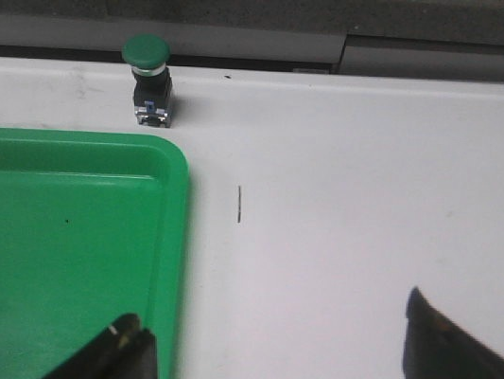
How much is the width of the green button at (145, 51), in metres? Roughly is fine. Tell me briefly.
Measured across, the green button at (145, 51) comes to 0.04m.

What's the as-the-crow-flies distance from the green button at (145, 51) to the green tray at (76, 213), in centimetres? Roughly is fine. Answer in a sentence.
Taking depth into account, the green button at (145, 51) and the green tray at (76, 213) are 14cm apart.

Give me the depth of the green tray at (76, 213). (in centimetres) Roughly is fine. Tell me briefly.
The depth of the green tray at (76, 213) is 38cm.

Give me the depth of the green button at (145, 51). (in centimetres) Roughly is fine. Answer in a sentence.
In camera coordinates, the green button at (145, 51) has a depth of 38cm.

